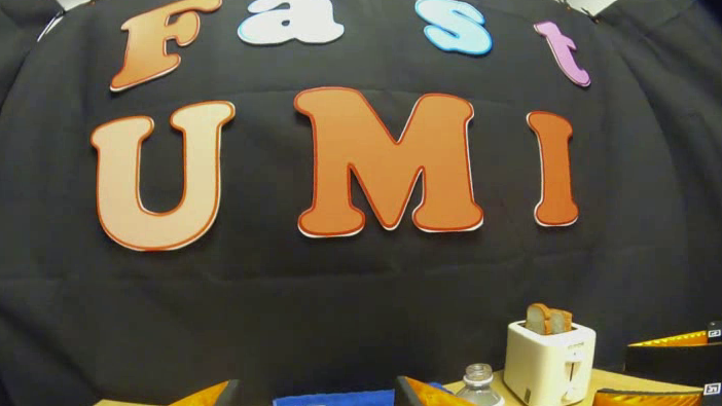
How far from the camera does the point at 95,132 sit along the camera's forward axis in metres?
0.50

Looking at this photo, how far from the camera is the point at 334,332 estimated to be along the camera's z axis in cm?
55.1

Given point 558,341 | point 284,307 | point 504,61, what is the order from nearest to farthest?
point 558,341
point 284,307
point 504,61

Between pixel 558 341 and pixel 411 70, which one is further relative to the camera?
pixel 411 70

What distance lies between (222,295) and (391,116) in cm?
48.6

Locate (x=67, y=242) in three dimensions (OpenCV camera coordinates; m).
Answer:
(-0.560, 0.064, 0.444)

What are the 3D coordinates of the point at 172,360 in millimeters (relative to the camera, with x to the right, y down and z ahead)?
(-342, 324, 467)

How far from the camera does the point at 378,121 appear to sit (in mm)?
605

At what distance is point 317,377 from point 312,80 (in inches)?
25.65

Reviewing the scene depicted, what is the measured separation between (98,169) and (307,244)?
1.479ft

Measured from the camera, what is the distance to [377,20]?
2.197 feet

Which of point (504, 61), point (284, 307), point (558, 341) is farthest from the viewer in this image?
point (504, 61)

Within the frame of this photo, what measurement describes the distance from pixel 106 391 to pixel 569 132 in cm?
121.5

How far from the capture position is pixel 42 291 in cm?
39.1

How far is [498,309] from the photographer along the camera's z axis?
59.5 centimetres

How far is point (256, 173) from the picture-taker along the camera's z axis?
561 millimetres

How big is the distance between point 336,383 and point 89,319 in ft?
1.67

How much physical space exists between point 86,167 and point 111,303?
0.32 meters

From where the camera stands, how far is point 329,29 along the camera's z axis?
644mm

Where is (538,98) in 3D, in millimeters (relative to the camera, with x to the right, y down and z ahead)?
(452, -310, 708)

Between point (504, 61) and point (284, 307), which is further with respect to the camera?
point (504, 61)

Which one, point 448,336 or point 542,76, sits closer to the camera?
point 448,336

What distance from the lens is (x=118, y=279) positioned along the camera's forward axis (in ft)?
1.53
